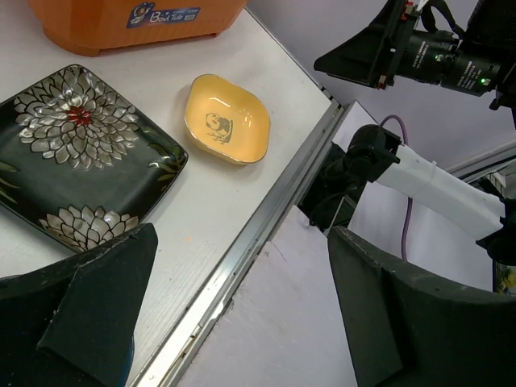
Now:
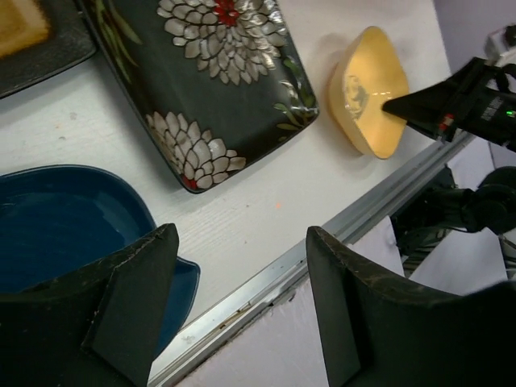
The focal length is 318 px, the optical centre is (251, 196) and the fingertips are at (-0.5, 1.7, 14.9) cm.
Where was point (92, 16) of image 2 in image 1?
out of view
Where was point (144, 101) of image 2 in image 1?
[31, 211]
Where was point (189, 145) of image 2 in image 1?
[87, 226]
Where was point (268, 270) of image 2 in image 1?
[204, 292]
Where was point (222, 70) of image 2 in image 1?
[94, 159]
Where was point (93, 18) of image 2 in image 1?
out of view
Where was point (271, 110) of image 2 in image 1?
[147, 170]
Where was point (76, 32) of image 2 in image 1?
out of view
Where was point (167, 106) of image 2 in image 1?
[55, 205]
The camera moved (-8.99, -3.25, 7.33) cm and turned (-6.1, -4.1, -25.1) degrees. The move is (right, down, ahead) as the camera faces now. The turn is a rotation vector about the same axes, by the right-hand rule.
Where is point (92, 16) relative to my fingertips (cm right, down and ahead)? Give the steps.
Same point in image 1: out of view, so can't triangulate
Depth ≈ 22.9 cm
Right of the camera ≈ -11.7 cm
Down from the camera ≈ -13.2 cm
Offset = (right, down, depth) - fingertips = (-11.7, -13.2, 22.9) - (-0.5, 1.7, 14.9) = (-11.2, -14.9, 8.0) cm
If I closed now, would that point be between the fingertips? no
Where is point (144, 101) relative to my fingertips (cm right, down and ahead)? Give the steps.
Same point in image 1: (31, 211)
Lens distortion: small
Corrected for the turn = (31, 211) rotated by (6.1, 4.1, 25.1) degrees = (80, 91)
Disparity in x = 80 - 144 = -64 px
Pixels from centre = 80 - 251 = -171 px
Depth = (focal length * move right - pixels from centre * move ahead) / disparity = (318 * (-8.99) - (-171) * 7.33) / (-64) = (-2858.82 - (-1253.43)) / (-64) = -1605.39 / (-64) = 25.1 cm
Right of the camera = (x - centre x) * depth / focal length = (144 - 251) * 25.1 / 318 = -8.4 cm
Down from the camera = (y - centre y) * depth / focal length = (101 - 196) * 25.1 / 318 = -7.5 cm
Offset = (right, down, depth) - fingertips = (-8.4, -7.5, 25.1) - (-0.5, 1.7, 14.9) = (-7.9, -9.2, 10.2) cm
If I closed now, would that point be between the fingertips? no
